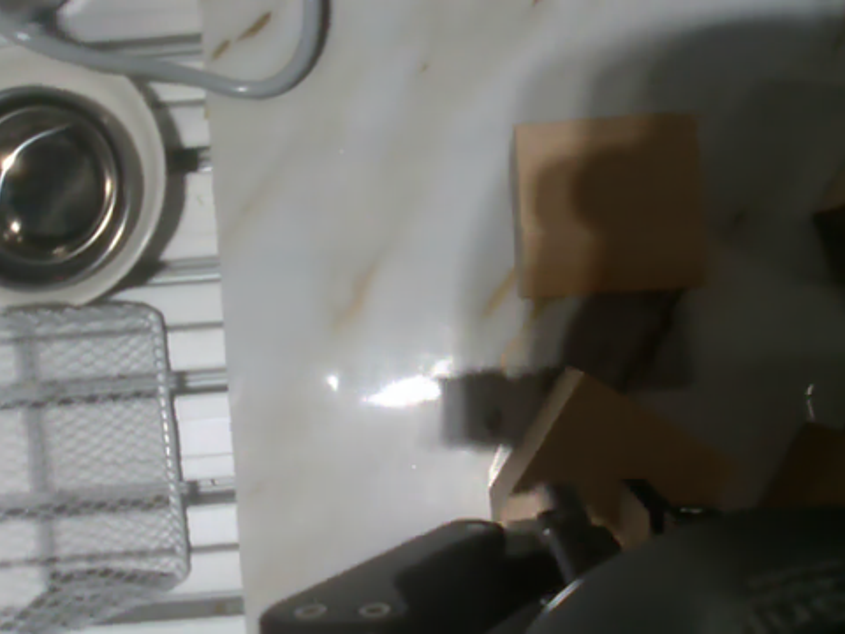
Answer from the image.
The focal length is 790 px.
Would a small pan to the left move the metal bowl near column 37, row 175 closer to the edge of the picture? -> no
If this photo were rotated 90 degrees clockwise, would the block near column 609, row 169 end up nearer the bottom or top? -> bottom
